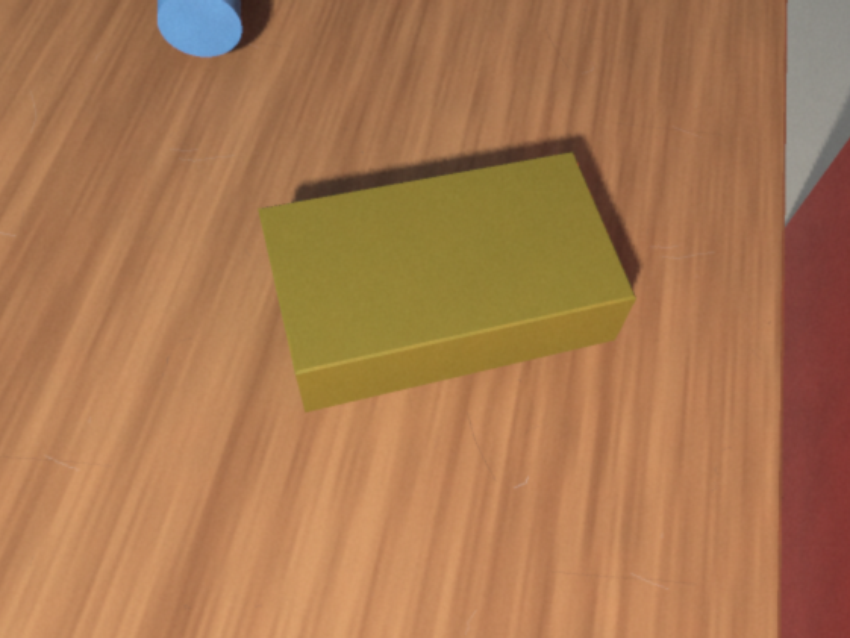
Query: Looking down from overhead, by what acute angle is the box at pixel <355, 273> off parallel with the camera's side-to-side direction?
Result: 15 deg.
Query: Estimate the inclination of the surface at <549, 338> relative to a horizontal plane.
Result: 90 deg.
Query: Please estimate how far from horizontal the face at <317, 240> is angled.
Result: 0 deg.
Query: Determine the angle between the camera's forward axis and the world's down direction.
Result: 29 deg.
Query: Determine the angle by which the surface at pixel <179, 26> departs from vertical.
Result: 0 deg.
